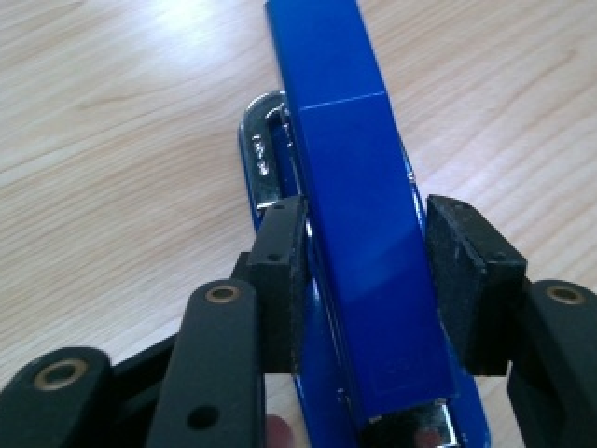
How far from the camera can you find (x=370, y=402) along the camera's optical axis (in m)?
0.09

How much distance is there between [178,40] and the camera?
0.18 m

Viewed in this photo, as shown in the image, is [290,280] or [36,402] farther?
[290,280]

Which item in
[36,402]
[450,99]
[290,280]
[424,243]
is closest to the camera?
[36,402]

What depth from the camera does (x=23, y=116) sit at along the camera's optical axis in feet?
0.56

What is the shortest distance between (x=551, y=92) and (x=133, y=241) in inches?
6.84

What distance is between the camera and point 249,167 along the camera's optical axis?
14.0cm

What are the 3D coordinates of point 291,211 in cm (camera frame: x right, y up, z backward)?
(-0.1, 0.3, -9.4)

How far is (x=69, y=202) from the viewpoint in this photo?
0.15 meters

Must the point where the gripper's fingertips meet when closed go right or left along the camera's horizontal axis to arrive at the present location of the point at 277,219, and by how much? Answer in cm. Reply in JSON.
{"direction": "left", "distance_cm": 2.2}

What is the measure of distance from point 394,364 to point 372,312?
0.042 ft

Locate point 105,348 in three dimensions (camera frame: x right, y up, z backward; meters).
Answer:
(-0.060, -0.039, -0.131)

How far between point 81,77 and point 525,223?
0.19m

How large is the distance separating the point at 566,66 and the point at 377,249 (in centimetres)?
13.8

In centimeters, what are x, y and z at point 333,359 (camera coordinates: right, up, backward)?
(0.9, -3.6, -10.6)

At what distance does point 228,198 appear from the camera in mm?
149

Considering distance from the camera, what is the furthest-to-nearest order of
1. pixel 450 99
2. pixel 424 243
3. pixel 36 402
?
1. pixel 450 99
2. pixel 424 243
3. pixel 36 402

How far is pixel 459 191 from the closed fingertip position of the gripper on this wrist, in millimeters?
56

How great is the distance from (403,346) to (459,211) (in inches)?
1.33

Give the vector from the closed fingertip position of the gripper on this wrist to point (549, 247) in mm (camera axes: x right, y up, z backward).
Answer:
(70, -1, -22)

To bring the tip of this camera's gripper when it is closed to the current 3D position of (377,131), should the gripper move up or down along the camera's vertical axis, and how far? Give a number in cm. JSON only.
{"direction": "up", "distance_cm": 3.2}

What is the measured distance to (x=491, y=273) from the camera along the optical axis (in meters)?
0.07

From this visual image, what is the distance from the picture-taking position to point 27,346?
0.13m

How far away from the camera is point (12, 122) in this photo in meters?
0.17

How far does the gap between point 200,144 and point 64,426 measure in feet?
0.40

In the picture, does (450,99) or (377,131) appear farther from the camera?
(450,99)

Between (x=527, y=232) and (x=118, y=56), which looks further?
(x=118, y=56)
